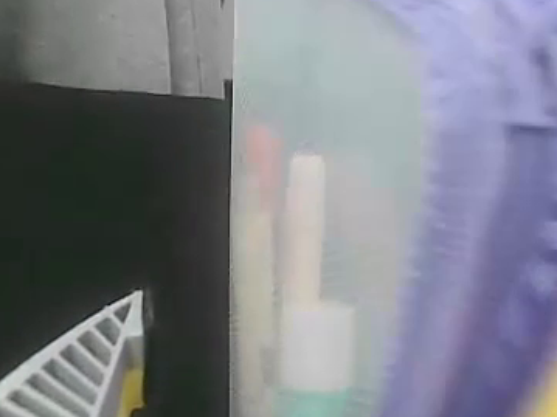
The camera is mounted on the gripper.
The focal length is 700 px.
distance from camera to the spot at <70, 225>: 37.1 centimetres
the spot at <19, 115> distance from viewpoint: 44.1 centimetres
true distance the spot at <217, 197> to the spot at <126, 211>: 5.8 centimetres
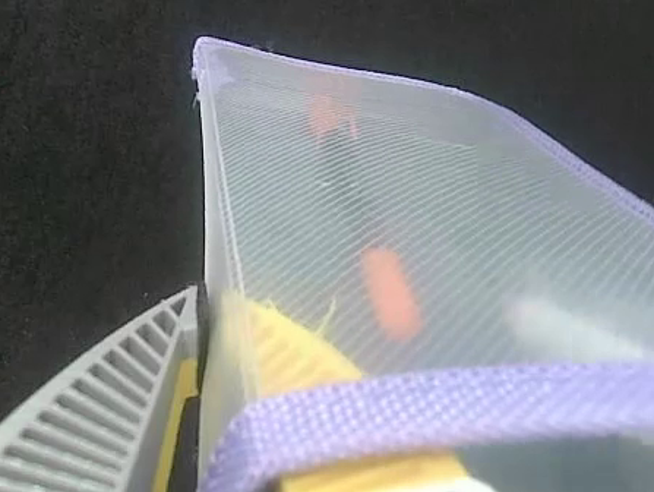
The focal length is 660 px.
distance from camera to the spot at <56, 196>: 24.3 centimetres
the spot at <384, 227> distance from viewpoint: 22.9 centimetres
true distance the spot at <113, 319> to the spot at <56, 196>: 5.1 centimetres
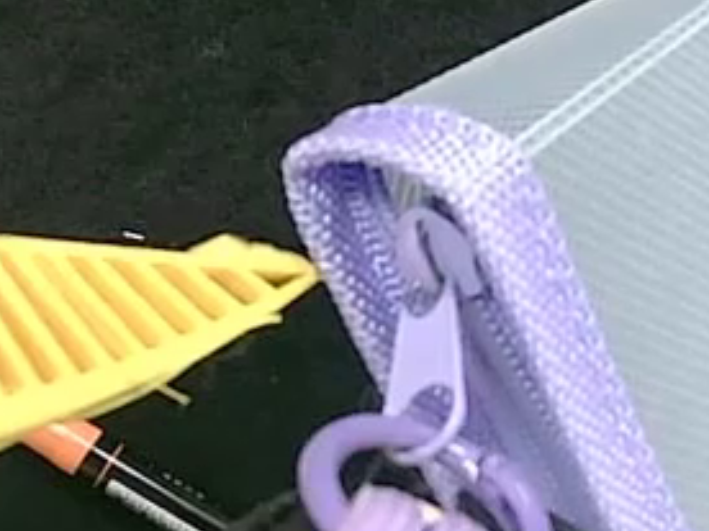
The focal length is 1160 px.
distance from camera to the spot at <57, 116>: 24.7 centimetres
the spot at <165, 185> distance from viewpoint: 25.0 centimetres
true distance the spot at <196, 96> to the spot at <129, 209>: 2.7 centimetres
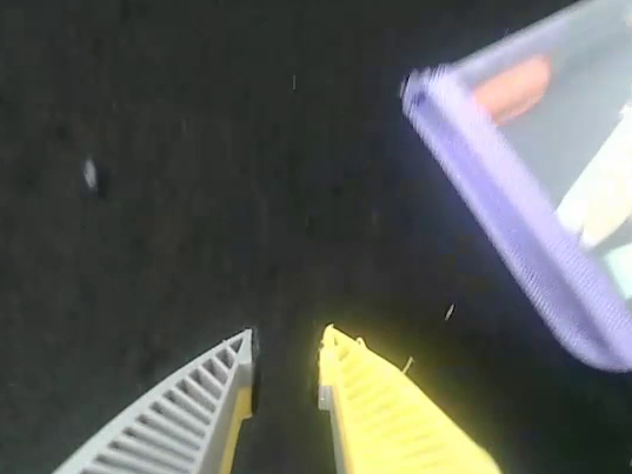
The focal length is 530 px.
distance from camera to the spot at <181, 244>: 18.8 centimetres
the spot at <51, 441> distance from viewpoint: 17.0 centimetres
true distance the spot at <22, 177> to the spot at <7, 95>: 3.5 centimetres
